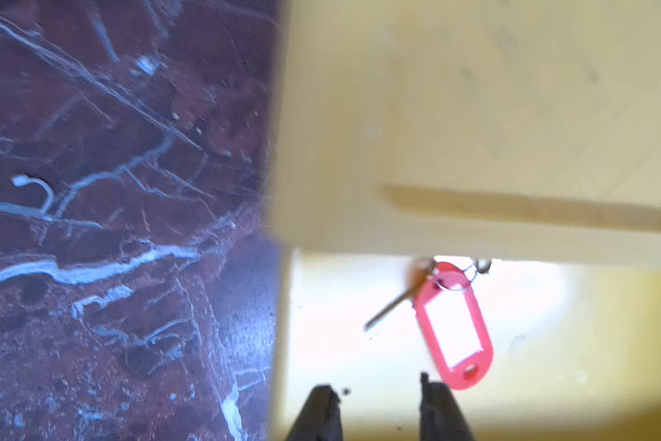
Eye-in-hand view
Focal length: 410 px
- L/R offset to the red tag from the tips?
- 1.0 in to the right
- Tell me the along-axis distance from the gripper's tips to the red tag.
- 1.7 in
